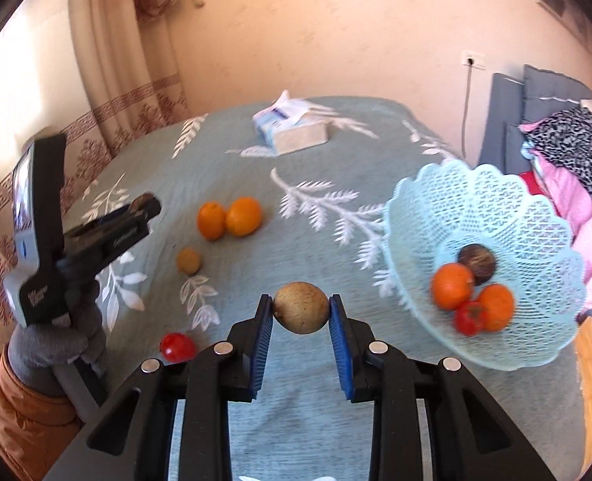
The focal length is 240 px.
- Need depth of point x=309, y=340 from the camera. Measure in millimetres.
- 177 millimetres
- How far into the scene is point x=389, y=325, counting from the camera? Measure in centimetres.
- 17.6 centimetres
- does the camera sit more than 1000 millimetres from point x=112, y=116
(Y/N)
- N
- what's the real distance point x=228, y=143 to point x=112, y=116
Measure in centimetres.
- 45.8 centimetres
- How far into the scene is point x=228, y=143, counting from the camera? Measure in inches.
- 17.2 inches
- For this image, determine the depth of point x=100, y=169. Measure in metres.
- 0.508 metres
